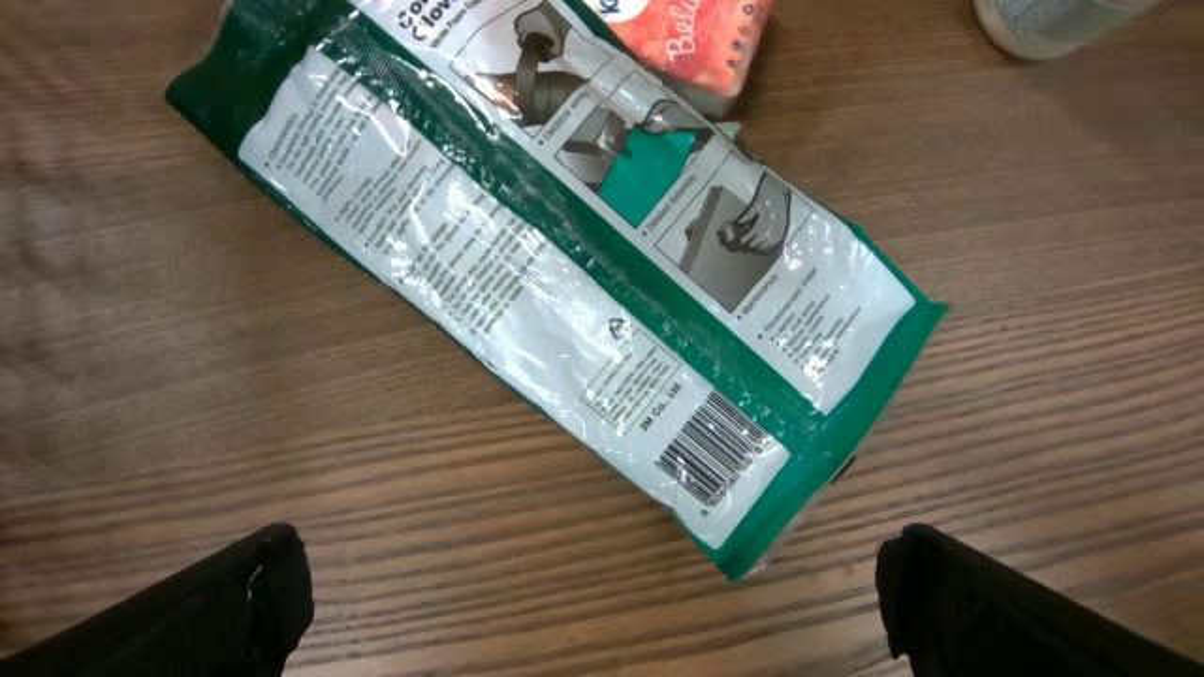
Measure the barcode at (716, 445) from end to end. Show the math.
Physical span ≈ 3.5 cm
Opposite edges: (684, 486), (742, 414)
Span in pixels = √((742 - 684)² + (486 - 414)²) = 92 px
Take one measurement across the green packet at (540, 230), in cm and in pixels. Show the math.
Physical span ≈ 11.9 cm
Opposite edges: (454, 336), (661, 85)
Span in pixels = √((661 - 454)² + (336 - 85)²) = 325 px
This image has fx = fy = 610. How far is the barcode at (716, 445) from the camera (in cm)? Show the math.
Depth = focal length × physical span / span in pixels = 610 × 3.5 / 92 = 23.2 cm
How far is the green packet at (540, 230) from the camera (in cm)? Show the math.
Depth = focal length × physical span / span in pixels = 610 × 11.9 / 325 = 22.3 cm
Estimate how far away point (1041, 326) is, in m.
0.291
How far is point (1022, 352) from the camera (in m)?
0.289
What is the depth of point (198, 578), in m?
0.073
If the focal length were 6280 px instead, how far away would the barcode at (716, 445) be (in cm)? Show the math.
Depth = focal length × physical span / span in pixels = 6280 × 3.5 / 92 = 238.9 cm
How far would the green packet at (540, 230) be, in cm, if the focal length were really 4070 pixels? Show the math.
Depth = focal length × physical span / span in pixels = 4070 × 11.9 / 325 = 149.0 cm
